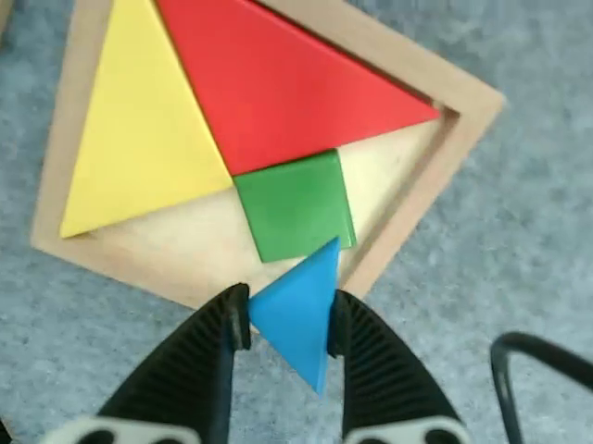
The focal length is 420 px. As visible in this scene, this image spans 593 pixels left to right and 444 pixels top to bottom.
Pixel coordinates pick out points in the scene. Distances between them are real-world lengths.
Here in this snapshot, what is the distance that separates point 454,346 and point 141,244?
0.443 feet

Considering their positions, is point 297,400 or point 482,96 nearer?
point 482,96

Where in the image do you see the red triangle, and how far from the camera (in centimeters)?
(288, 83), 12.1 centimeters

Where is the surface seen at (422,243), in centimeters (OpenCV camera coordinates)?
(4.3, 0.8, 15.5)

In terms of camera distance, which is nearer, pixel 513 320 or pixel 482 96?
pixel 482 96

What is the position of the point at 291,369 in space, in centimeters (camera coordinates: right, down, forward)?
(-0.8, 6.7, 19.1)

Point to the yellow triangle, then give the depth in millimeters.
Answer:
(140,139), 132 millimeters

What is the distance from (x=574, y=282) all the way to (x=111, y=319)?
18.8cm

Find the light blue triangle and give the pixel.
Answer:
[295,315]

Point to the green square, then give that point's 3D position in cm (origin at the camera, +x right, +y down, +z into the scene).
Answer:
[295, 206], at (-0.4, -0.5, 14.0)

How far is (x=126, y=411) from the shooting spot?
0.258ft

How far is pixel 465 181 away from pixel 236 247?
8.5 centimetres

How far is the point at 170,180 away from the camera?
13.7 centimetres

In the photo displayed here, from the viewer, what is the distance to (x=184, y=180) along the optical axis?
5.40 inches

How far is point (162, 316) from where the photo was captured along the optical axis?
178mm

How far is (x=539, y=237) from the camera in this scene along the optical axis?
5.96 inches

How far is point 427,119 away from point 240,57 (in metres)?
0.057

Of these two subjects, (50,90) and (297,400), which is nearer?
(50,90)

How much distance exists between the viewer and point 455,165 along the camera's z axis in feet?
0.431

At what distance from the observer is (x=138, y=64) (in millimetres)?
121

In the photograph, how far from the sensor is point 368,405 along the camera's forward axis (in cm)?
8.2
